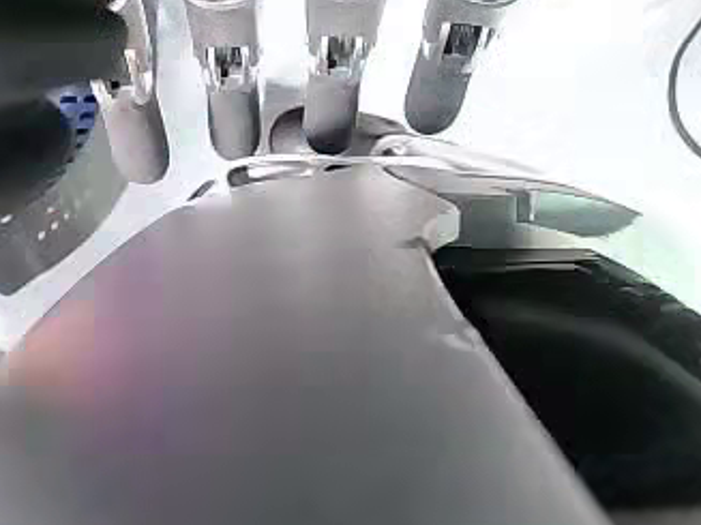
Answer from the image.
1. Let me know the depth of pixel (46, 380). (in millimetres) No need to be exact.
72 millimeters.
2. Distance, pixel (194, 442) to pixel (496, 470)? (in millimetres) No need to be exact.
28 millimeters.
3. How long would a straight line from pixel (217, 88) to pixel (46, 380) be? (in millimetres) No need to be exact.
81 millimeters.
4. Can you tell how far pixel (28, 446) is from the camera? (in millimetres) No need to be exact.
63 millimeters.
5. From where this photo was taken, how far away is pixel (209, 496)? (in millimetres) No need to be exact.
58 millimeters.
6. please estimate depth for pixel (217, 88)
(in millimetres) No need to be exact.
137 millimeters.
7. depth from camera for pixel (344, 56)
(in millimetres) No need to be exact.
141 millimeters.
8. In this picture, how far from the camera is pixel (194, 442)? (in millimetres) No need to be exact.
64 millimeters.
